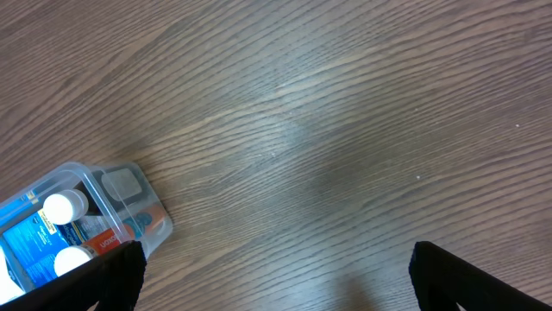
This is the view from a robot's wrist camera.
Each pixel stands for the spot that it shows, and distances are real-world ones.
For the log: distance between the spot at pixel (405, 13) and the spot at pixel (362, 130)?
133 millimetres
Check which of the spot at pixel (405, 13) and the spot at pixel (135, 92) is farther from the camera.
the spot at pixel (135, 92)
camera to the spot at pixel (362, 130) distance pls
324 millimetres
Work out how far the spot at pixel (338, 231) is from the camera's viewpoint.
343 millimetres
If you measured from the camera, would the spot at pixel (172, 295) or the spot at pixel (411, 235) be closer?
the spot at pixel (411, 235)
Checking: how far is the spot at pixel (135, 92) from the spot at pixel (338, 231)?
309 millimetres
So how far is the spot at pixel (530, 157) from the spot at pixel (411, 235)?
152 millimetres
